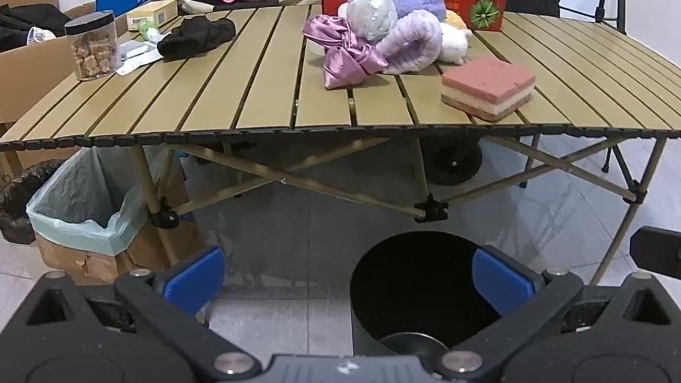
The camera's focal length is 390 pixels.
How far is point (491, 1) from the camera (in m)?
0.64
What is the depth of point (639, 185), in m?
0.56
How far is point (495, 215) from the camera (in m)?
0.99
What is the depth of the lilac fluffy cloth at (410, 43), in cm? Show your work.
True size ~ 6.8 cm
Endpoints: (401, 17), (419, 70)
Size in the image = sqrt((419 - 401)**2 + (70 - 17)**2) = 56 px
Distance = focal length * true size / size in the image = 390 * 6.8 / 56 = 47.4 cm
